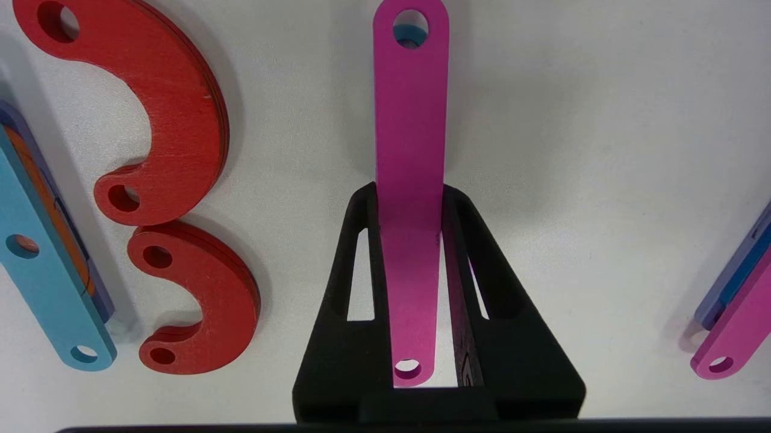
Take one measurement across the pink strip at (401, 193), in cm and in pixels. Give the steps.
True size ~ 1.8 cm
Endpoints: (377, 193), (441, 193)
Apparent size = 441 - 377 = 64 px
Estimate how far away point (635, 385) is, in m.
0.181
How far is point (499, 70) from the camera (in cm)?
11.4
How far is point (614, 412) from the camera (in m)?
0.190
